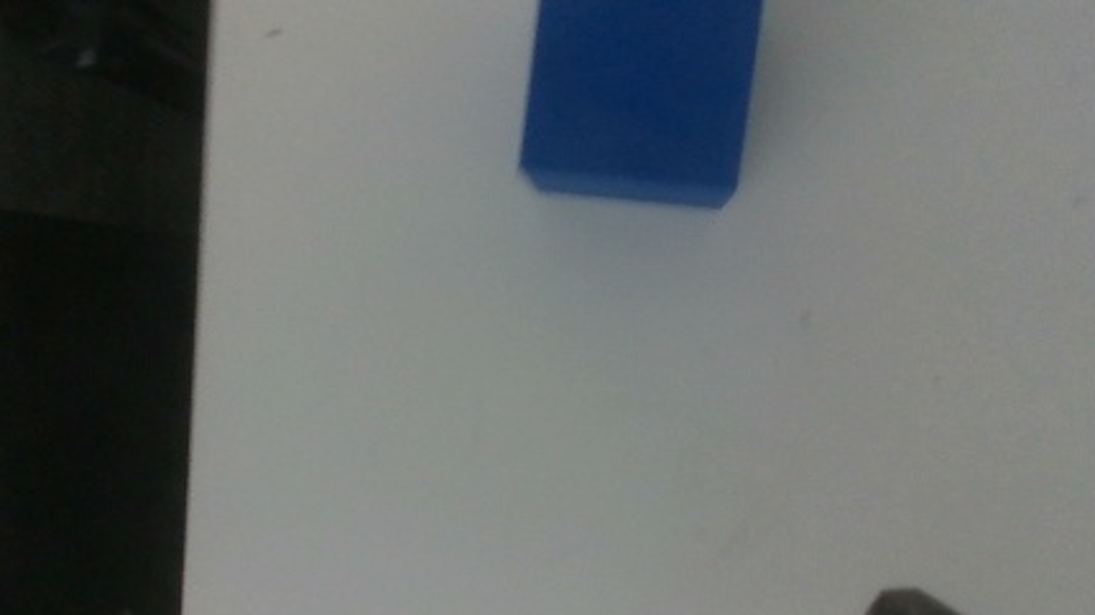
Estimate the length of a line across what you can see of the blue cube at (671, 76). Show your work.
Real size ~ 4.6 cm
Edge pixels: (535, 61), (750, 86)
Apparent size = sqrt((750 - 535)**2 + (86 - 61)**2) = 216 px
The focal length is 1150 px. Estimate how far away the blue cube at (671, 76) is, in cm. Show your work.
Distance from the camera = focal length * real size / apparent size = 1150 * 4.6 / 216 = 24.5 cm
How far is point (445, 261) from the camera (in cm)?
30.2
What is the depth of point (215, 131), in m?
0.31
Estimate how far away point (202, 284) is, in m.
0.32
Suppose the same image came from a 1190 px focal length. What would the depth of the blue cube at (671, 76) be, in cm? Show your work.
Distance from the camera = focal length * real size / apparent size = 1190 * 4.6 / 216 = 25.3 cm
